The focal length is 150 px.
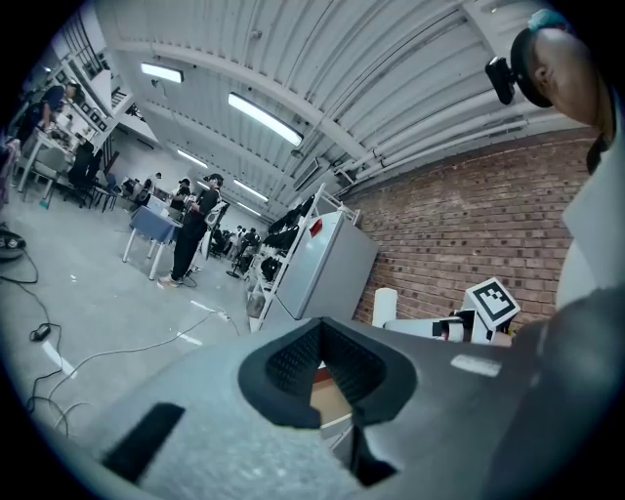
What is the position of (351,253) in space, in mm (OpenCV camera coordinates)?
(280, 46, 1162)

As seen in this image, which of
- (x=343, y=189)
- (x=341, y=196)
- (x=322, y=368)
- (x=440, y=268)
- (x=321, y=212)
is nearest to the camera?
(x=322, y=368)

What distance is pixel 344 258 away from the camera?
3.702 feet

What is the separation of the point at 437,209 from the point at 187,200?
2857mm

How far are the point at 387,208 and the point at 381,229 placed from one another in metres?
0.282

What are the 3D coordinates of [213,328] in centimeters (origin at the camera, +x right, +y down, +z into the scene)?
(-112.0, 88.5, 130.1)

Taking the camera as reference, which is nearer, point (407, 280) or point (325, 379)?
point (325, 379)

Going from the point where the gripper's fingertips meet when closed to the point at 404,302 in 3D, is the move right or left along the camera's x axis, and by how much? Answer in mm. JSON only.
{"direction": "right", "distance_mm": 648}

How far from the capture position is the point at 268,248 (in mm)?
2698

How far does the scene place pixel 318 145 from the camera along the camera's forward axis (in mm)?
2200

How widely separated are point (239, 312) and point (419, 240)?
97.08 inches

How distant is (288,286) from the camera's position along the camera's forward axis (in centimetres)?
123.4

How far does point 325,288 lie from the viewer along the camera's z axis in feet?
3.455

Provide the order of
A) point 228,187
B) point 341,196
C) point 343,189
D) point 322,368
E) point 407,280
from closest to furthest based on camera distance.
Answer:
point 322,368 < point 407,280 < point 343,189 < point 341,196 < point 228,187

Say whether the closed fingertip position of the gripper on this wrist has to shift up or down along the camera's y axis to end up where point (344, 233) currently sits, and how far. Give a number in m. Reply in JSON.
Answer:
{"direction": "up", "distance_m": 0.160}

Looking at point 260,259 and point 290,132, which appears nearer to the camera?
point 290,132

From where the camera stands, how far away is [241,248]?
4720mm

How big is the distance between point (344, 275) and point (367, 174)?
1464mm

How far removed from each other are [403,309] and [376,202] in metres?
1.347

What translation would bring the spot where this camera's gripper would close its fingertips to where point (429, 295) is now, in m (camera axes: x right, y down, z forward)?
(0.759, 0.272, 0.724)

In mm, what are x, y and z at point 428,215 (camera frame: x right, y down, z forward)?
(976, -282, 1092)

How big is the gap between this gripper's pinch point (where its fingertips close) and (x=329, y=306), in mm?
1052

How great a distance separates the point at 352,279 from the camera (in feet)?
3.877

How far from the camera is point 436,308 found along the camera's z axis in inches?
29.82

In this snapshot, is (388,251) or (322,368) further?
(388,251)

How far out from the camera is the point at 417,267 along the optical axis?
1.002 meters

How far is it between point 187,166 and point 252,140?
3.472 m
